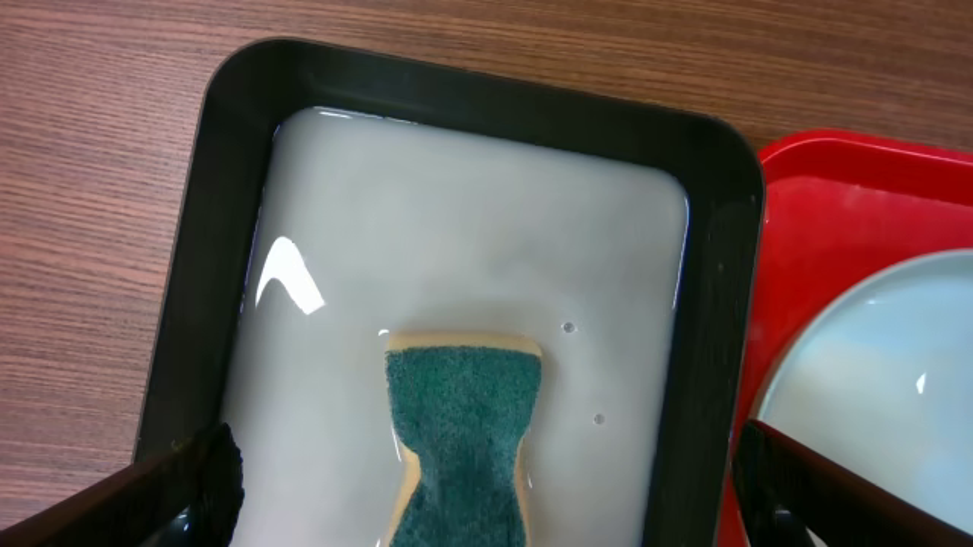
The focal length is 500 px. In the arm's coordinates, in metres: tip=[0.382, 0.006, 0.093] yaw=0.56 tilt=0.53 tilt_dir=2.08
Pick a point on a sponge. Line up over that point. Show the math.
Sponge: at (464, 377)
Spot straight below the gripper: (477, 388)
Error right in the image ≈ -0.005 m
Error up in the image ≈ 0.004 m
Image right, in the arm's axes = (cos(yaw), sin(yaw)) = (cos(0.56), sin(0.56)) = (0.847, 0.531)
Image up, in the arm's axes = (-sin(yaw), cos(yaw)) = (-0.531, 0.847)
Move = error right × image right + error up × image up = -0.005 × (0.847, 0.531) + 0.004 × (-0.531, 0.847) = (-0.006, 0.001) m
Target = tip + move = (0.382, 0.006) + (-0.006, 0.001) = (0.376, 0.007) m
Distance to move = √((-0.006)² + 0.001²) = 0.006 m
Lined up to begin with (within 0.02 m)? 0.006 < 0.02, so yes
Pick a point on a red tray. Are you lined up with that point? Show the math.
Red tray: at (870, 195)
Spot straight below the gripper: (477, 388)
Error right in the image ≈ 0.166 m
Error up in the image ≈ 0.078 m
Image right, in the arm's axes = (cos(yaw), sin(yaw)) = (cos(0.56), sin(0.56)) = (0.847, 0.531)
Image up, in the arm's axes = (-sin(yaw), cos(yaw)) = (-0.531, 0.847)
Move = error right × image right + error up × image up = 0.166 × (0.847, 0.531) + 0.078 × (-0.531, 0.847) = (0.099, 0.154) m
Target = tip + move = (0.382, 0.006) + (0.099, 0.154) = (0.481, 0.160) m
Distance to move = √(0.099² + 0.154²) = 0.183 m
Lined up (within 0.02 m)? 0.183 ≥ 0.02, so no
